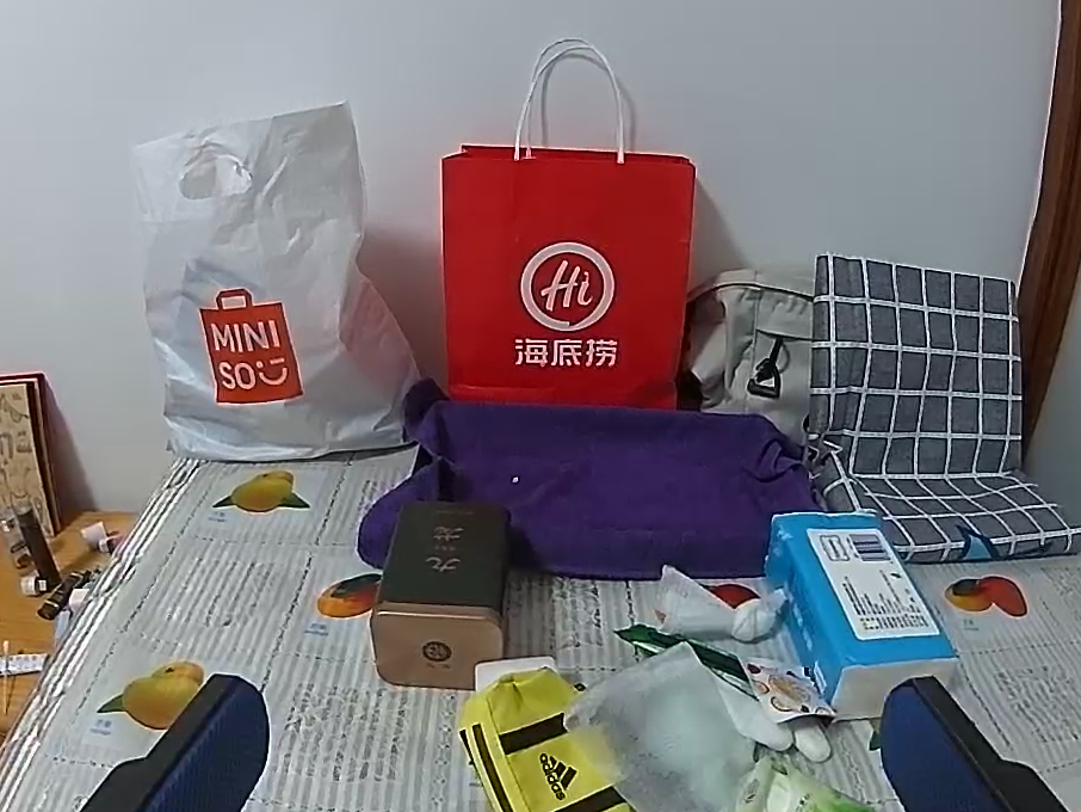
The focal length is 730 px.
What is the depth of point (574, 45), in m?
0.65
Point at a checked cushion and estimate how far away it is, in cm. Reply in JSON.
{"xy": [930, 397], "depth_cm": 67.4}
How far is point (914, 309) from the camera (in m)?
0.66
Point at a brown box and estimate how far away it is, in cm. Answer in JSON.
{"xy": [440, 600], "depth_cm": 42.9}
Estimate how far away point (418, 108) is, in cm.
66.6
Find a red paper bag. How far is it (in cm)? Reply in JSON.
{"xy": [568, 277], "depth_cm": 65.2}
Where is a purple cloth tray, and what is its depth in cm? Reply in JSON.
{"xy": [590, 480], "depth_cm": 66.0}
